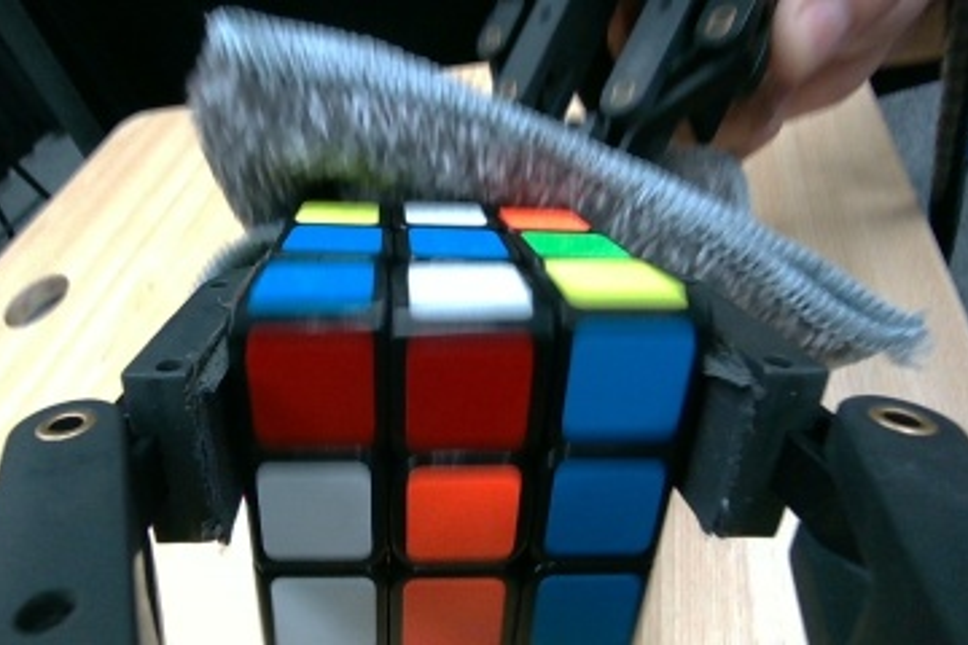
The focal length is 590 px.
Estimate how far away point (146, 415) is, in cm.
7.3
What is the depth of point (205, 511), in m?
0.077
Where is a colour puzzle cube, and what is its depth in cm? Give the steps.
Pixel: (466, 345)
Edges: (240, 423), (681, 423)
Size in pixels = 681 - 240 = 441 px
Actual size: about 5.8 cm
Distance = focal length * actual size / size in pixels = 590 * 5.8 / 441 = 7.8 cm
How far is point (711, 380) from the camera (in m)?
0.076
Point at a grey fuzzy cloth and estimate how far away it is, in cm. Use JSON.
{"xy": [324, 108], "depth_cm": 11.0}
